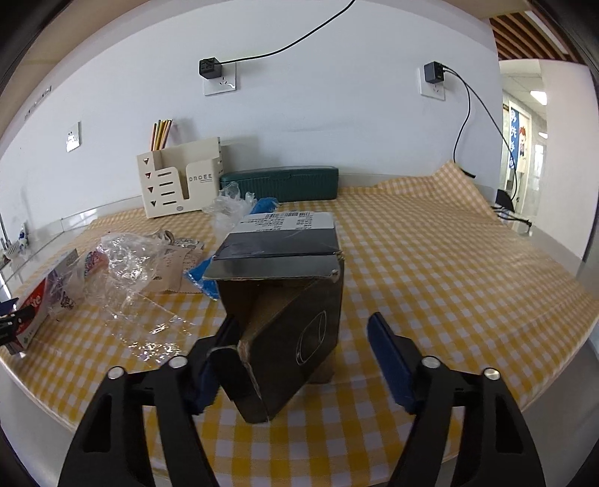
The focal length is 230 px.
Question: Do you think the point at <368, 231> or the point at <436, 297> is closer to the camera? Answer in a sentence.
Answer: The nearer one is the point at <436, 297>.

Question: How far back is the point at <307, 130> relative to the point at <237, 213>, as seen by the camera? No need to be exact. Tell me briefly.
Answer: 19 centimetres farther.

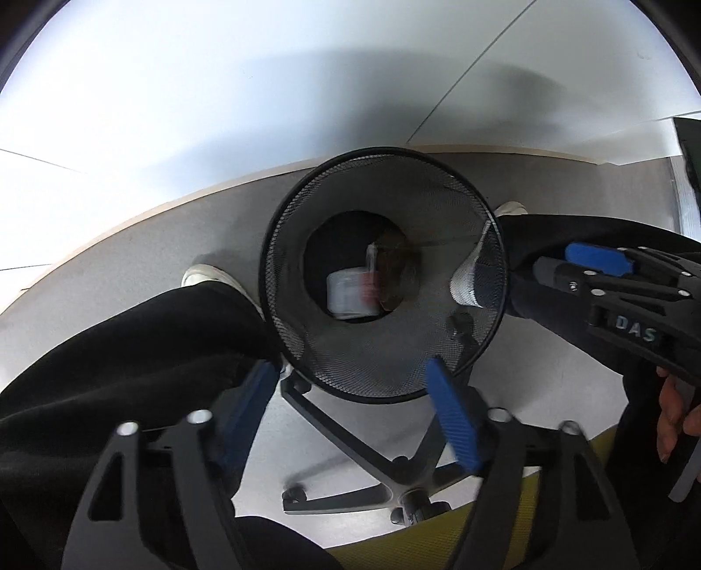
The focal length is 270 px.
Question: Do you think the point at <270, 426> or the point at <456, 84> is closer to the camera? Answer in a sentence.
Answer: The nearer one is the point at <456, 84>.

